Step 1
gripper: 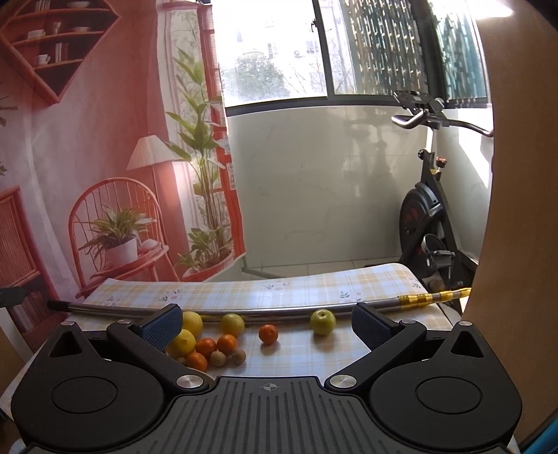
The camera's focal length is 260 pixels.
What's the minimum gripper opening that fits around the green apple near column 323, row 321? 1.9 inches
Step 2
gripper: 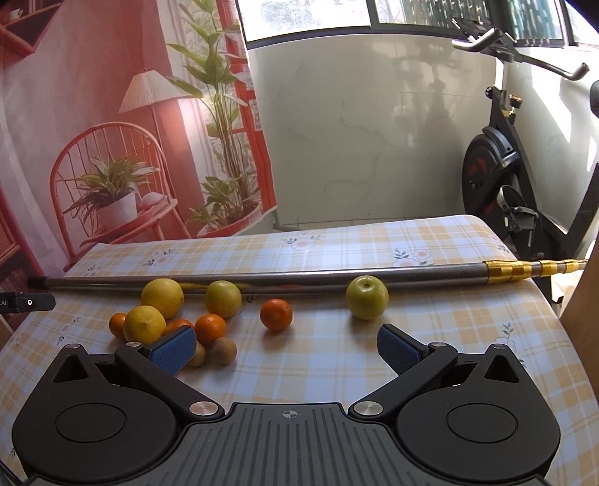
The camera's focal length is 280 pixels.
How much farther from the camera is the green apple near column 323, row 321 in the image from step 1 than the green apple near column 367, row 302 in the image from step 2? 6.4 inches
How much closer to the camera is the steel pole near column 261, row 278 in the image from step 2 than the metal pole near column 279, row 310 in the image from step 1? 5.8 inches
